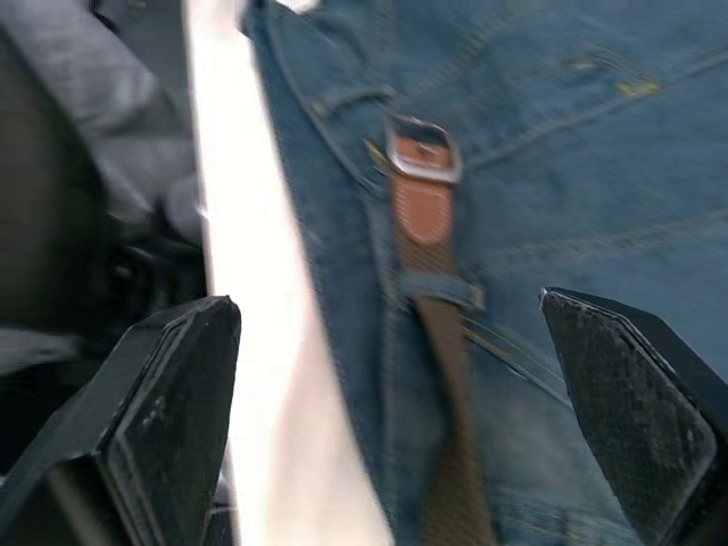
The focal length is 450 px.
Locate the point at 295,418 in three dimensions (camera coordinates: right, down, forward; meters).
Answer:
(-0.028, 0.061, 0.185)

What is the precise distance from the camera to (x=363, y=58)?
0.764 ft

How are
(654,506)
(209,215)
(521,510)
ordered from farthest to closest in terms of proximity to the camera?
(209,215)
(521,510)
(654,506)

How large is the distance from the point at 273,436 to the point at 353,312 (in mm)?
65

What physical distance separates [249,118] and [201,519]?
235 millimetres

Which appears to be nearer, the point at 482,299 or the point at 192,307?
the point at 192,307

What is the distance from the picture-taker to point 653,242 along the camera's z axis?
0.162 m

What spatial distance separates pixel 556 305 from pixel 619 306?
2.1 centimetres

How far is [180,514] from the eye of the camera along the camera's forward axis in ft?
0.212

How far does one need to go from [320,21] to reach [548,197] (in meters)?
0.153

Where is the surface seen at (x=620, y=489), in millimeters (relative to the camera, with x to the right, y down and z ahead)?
(42, 36, 73)

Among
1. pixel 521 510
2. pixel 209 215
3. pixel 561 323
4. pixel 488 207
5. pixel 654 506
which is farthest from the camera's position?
pixel 209 215

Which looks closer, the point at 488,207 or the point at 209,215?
the point at 488,207

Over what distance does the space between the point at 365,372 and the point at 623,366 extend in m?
0.101

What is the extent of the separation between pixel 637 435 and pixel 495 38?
22.0 cm

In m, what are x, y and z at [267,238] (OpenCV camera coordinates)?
(-0.048, -0.016, 0.225)

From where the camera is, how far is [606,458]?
0.253 ft

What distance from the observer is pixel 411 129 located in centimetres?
20.9

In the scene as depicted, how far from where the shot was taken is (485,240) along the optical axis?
0.591 feet

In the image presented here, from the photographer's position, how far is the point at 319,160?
200mm

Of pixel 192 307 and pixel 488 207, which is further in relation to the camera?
pixel 488 207

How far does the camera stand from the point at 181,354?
6.8 cm

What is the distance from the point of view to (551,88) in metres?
0.205
